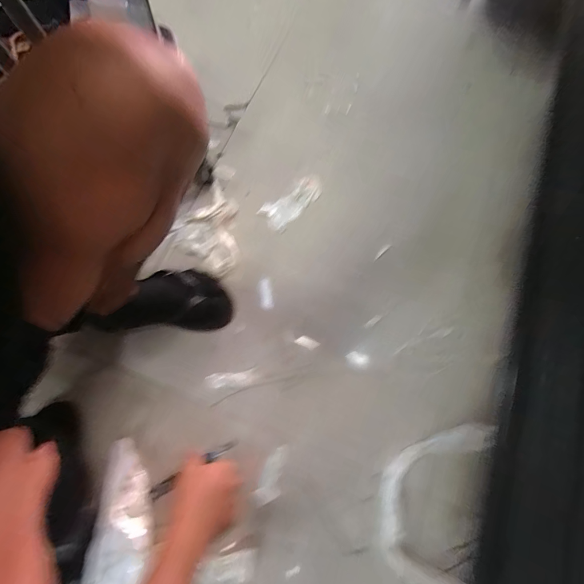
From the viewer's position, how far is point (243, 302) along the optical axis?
2.062 feet

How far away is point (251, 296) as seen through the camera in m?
0.64

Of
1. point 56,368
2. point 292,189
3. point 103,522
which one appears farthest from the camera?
point 292,189

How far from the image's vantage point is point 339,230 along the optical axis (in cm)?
68.0

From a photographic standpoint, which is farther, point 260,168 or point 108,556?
point 260,168

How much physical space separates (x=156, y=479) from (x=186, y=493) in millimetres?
137

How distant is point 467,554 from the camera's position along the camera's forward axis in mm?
471

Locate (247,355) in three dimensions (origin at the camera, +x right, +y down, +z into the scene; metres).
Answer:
(-0.083, 0.117, 0.587)

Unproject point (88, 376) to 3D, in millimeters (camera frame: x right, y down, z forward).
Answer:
(-376, 156, 588)

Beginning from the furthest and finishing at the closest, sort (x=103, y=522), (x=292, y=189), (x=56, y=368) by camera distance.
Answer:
(x=292, y=189) > (x=56, y=368) > (x=103, y=522)

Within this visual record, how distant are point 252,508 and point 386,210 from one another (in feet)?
1.98

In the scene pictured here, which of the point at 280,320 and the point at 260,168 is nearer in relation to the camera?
the point at 280,320

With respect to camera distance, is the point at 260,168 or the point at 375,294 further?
the point at 260,168

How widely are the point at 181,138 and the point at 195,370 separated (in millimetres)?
422

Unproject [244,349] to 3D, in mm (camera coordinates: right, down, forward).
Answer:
(-89, 107, 590)

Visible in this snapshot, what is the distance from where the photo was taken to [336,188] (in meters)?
0.70

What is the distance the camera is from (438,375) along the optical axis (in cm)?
54.4

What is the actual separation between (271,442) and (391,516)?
21.2 cm

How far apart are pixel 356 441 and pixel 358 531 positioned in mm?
124

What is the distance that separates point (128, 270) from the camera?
1.303 feet

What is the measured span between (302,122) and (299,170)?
0.16 metres

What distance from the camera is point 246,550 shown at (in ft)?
1.53

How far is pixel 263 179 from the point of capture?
74.9 cm
